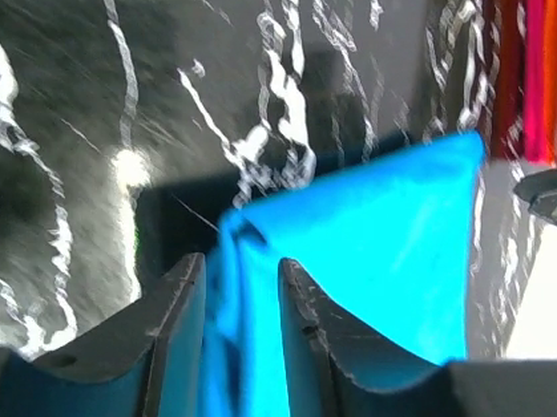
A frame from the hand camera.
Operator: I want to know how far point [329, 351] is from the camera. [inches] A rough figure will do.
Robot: 3 in
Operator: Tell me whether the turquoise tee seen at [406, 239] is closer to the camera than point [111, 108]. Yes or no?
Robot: no
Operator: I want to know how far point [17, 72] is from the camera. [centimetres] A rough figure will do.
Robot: 15 cm
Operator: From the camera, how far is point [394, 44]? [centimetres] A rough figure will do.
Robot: 30 cm
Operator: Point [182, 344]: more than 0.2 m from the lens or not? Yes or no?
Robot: no
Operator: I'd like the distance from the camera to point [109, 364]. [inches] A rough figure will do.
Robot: 3 in
